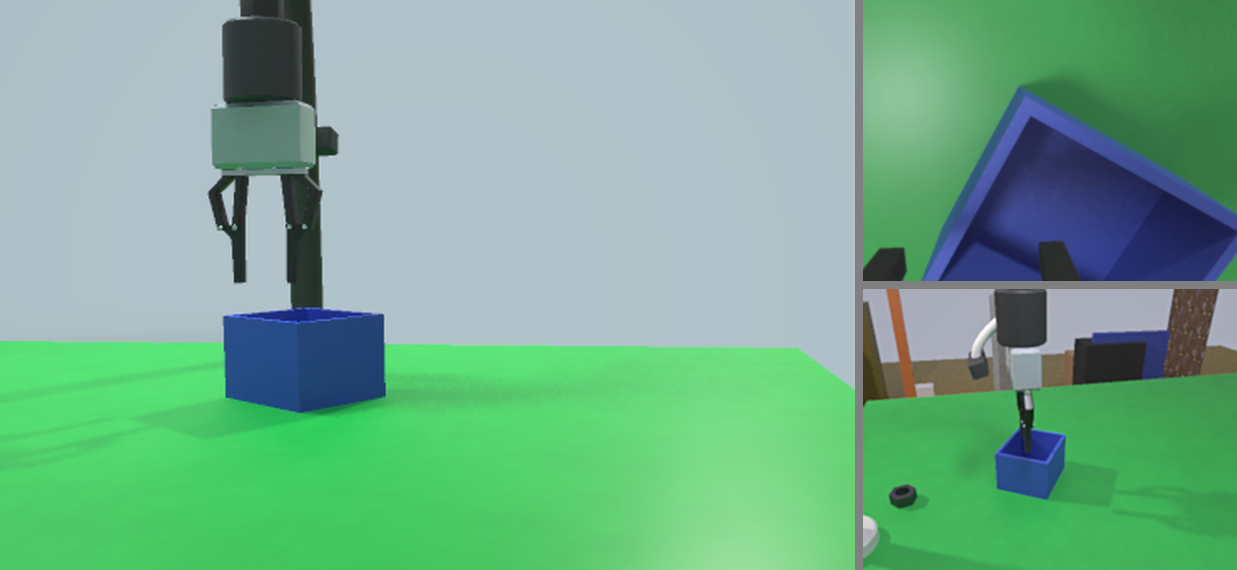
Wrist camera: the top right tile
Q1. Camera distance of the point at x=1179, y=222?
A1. It's about 8.3 inches away.

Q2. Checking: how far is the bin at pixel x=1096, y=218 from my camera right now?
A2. Maybe 9.5 inches.

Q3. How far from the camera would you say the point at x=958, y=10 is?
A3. Looks like 8.4 inches.

